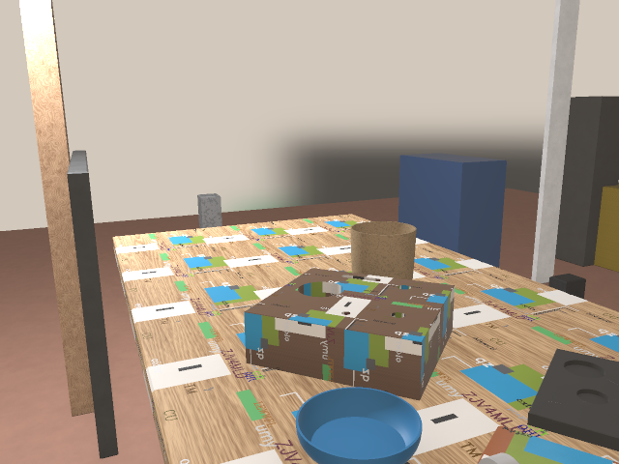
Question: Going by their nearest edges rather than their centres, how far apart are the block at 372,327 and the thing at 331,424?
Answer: 3.7 cm

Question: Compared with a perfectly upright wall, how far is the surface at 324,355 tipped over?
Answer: 0 degrees

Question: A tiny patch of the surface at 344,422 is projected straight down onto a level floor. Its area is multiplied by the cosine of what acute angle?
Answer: 1 degree

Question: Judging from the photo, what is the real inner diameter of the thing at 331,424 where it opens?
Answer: 8.1 cm

